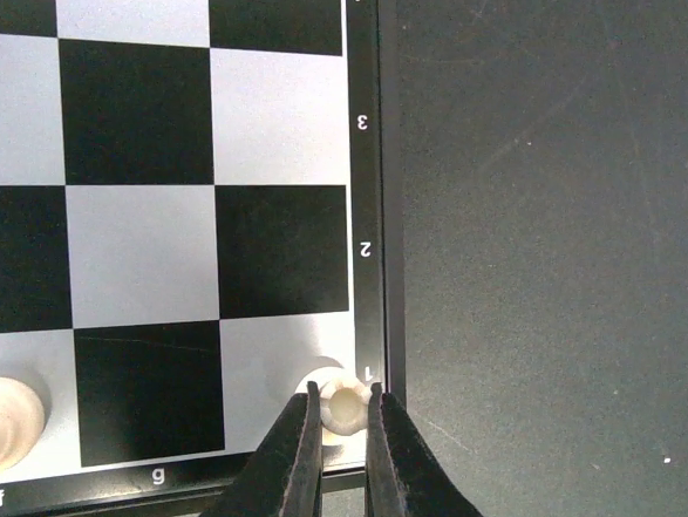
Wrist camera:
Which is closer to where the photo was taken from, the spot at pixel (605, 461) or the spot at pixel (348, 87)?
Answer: the spot at pixel (348, 87)
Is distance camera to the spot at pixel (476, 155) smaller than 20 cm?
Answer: yes
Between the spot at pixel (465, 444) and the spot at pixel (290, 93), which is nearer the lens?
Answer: the spot at pixel (290, 93)
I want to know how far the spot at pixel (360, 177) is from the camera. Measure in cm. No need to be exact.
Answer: 11 cm
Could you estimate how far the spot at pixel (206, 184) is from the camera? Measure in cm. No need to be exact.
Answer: 11 cm
